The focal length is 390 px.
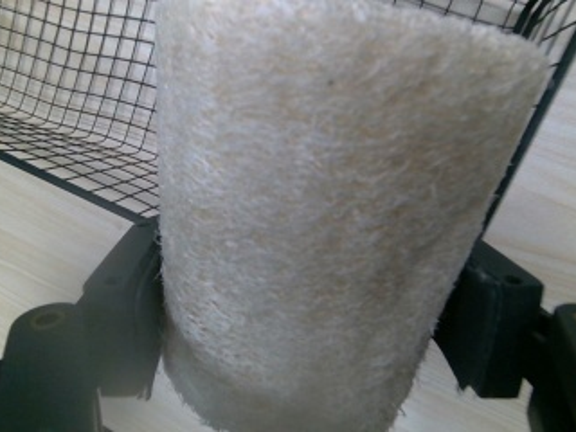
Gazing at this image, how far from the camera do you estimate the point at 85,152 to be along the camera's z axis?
254mm

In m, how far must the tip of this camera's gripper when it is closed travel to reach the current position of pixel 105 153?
0.190

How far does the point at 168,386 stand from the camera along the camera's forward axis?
26.1 cm

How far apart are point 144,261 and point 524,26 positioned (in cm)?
20.3

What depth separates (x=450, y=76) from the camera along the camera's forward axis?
40 mm

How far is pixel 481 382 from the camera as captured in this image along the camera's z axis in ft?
0.249

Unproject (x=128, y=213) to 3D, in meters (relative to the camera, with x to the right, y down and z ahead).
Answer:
(-0.068, -0.001, 0.161)

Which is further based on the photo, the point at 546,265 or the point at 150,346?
the point at 546,265

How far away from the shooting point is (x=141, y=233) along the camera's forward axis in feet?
0.290

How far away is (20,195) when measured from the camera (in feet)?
0.894

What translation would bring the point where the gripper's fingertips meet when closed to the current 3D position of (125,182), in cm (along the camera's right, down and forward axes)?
(-10.7, -2.8, 13.8)

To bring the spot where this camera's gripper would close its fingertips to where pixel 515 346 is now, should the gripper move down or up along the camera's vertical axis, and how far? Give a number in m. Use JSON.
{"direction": "down", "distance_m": 0.017}

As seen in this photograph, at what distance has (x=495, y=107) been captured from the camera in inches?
1.74

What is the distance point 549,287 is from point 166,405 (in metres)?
0.241

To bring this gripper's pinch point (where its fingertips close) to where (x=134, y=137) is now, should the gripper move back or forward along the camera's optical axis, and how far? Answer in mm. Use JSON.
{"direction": "forward", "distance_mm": 132}

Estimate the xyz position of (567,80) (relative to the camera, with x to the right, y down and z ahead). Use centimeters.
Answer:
(12.8, -6.3, 19.0)

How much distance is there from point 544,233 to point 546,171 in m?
0.030

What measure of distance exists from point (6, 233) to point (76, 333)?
284 mm

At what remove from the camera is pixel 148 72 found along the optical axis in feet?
0.776

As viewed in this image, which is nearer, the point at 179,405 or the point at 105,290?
the point at 105,290

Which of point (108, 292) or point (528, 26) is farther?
point (528, 26)

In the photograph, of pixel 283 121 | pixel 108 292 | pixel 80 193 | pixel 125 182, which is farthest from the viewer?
pixel 125 182

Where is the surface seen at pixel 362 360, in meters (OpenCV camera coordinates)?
(0.011, 0.022, 0.060)

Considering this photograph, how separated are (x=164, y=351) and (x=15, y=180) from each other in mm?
270

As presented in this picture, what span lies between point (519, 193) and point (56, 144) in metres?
0.279

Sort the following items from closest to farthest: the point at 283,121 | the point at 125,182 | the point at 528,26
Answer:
the point at 283,121 → the point at 528,26 → the point at 125,182

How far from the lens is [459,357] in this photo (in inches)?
3.24
